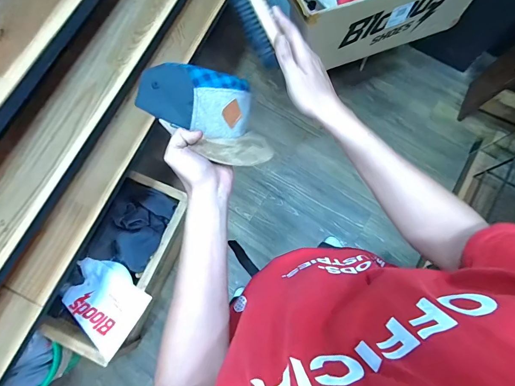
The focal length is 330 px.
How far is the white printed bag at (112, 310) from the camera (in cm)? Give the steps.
Opposite edges: (77, 262), (133, 328)
Physical size ≈ 32.4 cm
Size in pixels = sqrt((133 - 77)^2 + (328 - 262)^2) = 87 px
Distance = focal length * physical size / size in pixels = 330 * 32.4 / 87 = 122.9 cm
